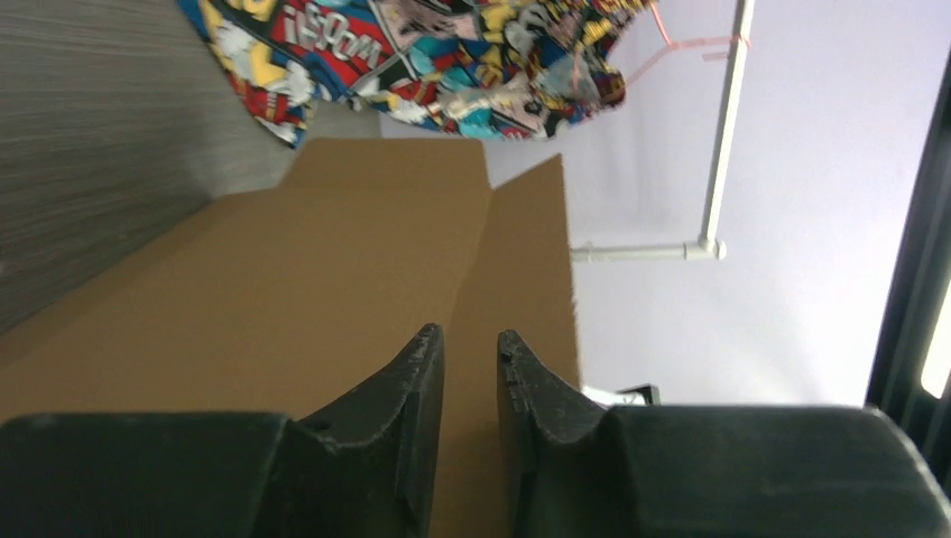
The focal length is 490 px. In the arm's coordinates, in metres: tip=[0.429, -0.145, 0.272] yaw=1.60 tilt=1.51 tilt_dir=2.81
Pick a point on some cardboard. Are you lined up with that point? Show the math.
Cardboard: at (338, 281)
Where the gripper would land if lowered vertically: left of the image
Offset right in the image ≈ 0.079 m
Offset up in the image ≈ 0.045 m
Image right, in the arm's axes = (cos(yaw), sin(yaw)) = (cos(1.60), sin(1.60)) = (-0.029, 1.000)
Image up, in the arm's axes = (-sin(yaw), cos(yaw)) = (-1.000, -0.029)
Move = offset right * image right + offset up * image up = 0.079 * (-0.029, 1.000) + 0.045 * (-1.000, -0.029) = (-0.047, 0.078) m
Target = tip + move = (0.429, -0.145) + (-0.047, 0.078) = (0.382, -0.067) m
Distance to move = sqrt((-0.047)^2 + 0.078^2) = 0.091 m
Lined up (within 0.02 m)? 0.091 >= 0.02, so no
